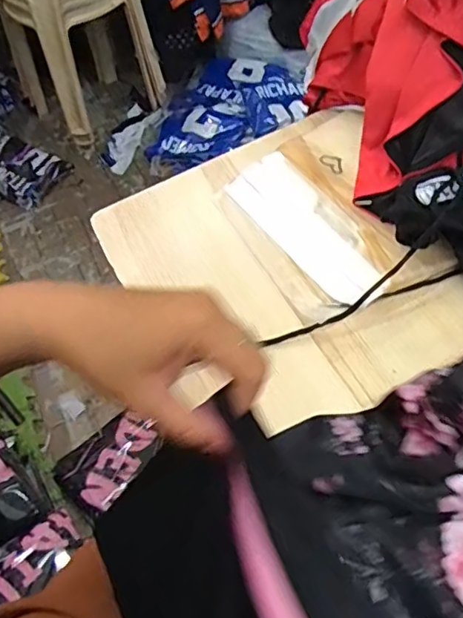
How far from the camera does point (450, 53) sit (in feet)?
1.67

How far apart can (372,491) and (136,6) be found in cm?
157.0

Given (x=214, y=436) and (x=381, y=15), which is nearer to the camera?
(x=214, y=436)

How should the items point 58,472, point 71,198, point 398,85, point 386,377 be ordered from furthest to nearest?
1. point 71,198
2. point 58,472
3. point 398,85
4. point 386,377

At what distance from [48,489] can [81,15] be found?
3.744 ft

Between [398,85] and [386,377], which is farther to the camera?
[398,85]

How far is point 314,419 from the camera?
441 millimetres

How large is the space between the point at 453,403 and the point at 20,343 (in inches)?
10.57

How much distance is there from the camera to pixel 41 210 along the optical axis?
1.58m

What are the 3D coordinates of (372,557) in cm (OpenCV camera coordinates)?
(9.0, 15.8, 36.7)

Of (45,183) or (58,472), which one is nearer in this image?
(58,472)

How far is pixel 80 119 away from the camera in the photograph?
5.313 ft

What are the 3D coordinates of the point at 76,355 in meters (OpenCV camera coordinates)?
(-0.078, 0.023, 0.286)

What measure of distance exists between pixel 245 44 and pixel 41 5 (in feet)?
1.96

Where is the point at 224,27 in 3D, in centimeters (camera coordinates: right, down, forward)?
(-2.1, -83.9, 166.4)

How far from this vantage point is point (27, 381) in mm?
1246

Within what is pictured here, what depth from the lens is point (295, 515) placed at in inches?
15.03

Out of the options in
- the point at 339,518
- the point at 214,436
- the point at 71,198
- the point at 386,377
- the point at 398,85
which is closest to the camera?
the point at 214,436

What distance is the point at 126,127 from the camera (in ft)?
5.67

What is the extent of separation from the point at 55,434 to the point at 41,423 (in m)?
0.04

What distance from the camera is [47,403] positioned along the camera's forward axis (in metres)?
1.22

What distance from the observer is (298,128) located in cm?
63.8

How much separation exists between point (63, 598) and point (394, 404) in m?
0.31
